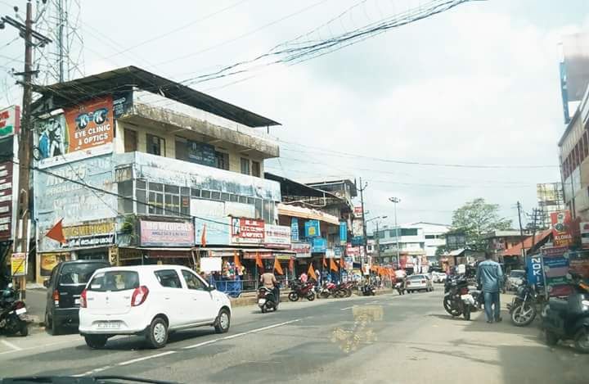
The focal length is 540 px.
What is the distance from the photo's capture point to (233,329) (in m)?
13.2

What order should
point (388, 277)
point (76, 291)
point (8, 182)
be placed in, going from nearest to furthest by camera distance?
1. point (76, 291)
2. point (8, 182)
3. point (388, 277)

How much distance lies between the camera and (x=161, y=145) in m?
30.1

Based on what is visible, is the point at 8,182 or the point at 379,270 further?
the point at 379,270

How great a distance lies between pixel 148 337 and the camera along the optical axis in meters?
9.83

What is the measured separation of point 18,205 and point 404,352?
14.1 m

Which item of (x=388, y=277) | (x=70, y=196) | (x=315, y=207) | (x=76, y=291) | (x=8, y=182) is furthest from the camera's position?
(x=388, y=277)

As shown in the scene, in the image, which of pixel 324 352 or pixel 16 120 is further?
pixel 16 120

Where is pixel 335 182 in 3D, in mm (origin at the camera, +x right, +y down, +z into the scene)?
(4780, -1041, 62531)

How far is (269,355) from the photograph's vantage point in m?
8.91

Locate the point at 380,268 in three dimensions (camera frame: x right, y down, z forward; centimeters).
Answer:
(917, 817, 5741)

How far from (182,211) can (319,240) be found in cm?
1647

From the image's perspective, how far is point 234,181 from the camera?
110 feet

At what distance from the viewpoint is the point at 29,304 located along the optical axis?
2281cm

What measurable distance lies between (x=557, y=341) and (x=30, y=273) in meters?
28.5

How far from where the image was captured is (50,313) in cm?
1500

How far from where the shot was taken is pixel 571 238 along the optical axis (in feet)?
73.8

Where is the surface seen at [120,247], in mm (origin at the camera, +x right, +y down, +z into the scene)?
(-8384, 2683, 26062)

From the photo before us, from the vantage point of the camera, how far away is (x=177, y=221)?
92.7 ft

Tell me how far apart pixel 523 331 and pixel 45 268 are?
83.2 feet

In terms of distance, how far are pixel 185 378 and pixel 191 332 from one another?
220 inches

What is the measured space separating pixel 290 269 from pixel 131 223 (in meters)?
16.4

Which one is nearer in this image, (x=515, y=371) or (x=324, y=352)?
(x=515, y=371)
